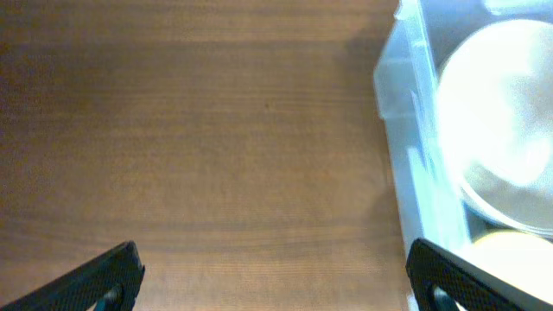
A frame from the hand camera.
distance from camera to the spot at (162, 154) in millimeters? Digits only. 339
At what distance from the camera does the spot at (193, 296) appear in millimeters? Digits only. 307
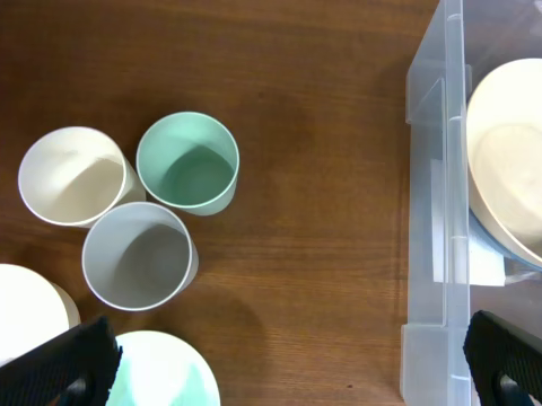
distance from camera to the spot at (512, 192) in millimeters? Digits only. 343
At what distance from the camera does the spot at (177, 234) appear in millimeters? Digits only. 344
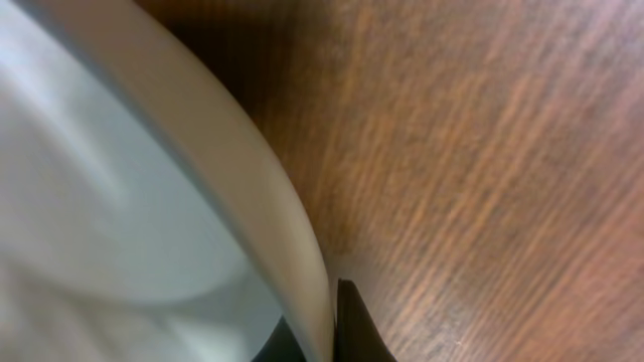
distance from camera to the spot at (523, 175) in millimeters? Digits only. 78
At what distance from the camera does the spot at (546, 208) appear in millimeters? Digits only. 81
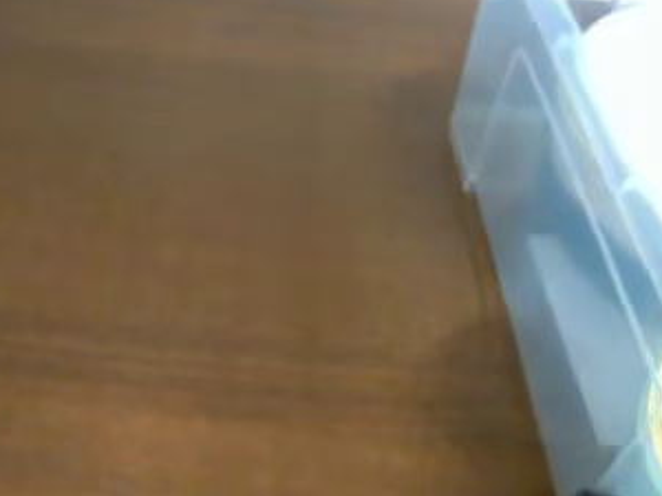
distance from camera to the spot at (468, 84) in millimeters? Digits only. 436
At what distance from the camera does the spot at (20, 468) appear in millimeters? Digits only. 269
